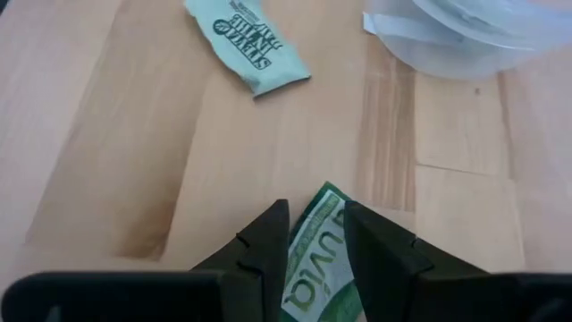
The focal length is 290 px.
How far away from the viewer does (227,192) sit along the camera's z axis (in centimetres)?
11.0

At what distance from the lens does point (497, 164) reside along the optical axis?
13.4 centimetres

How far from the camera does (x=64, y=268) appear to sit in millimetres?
95

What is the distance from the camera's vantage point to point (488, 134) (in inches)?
5.42

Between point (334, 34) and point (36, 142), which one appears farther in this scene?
point (334, 34)

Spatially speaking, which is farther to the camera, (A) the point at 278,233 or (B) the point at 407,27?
(B) the point at 407,27

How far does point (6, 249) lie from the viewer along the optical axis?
0.095m

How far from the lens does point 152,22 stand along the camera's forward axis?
0.411 ft

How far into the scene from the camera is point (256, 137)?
0.118m

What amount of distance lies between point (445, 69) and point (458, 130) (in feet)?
0.105

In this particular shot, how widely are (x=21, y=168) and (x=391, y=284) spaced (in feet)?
0.414

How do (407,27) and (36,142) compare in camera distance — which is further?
(407,27)

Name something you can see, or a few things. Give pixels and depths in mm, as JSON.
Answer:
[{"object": "green packet", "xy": [315, 265], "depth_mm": 105}]

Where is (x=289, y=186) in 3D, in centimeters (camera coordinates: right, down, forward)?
(0.1, 0.9, 11.5)

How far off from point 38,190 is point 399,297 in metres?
0.120

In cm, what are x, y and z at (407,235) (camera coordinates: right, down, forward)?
(3.1, 1.9, 7.5)

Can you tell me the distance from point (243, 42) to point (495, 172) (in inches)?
5.10

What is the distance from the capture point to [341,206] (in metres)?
0.113
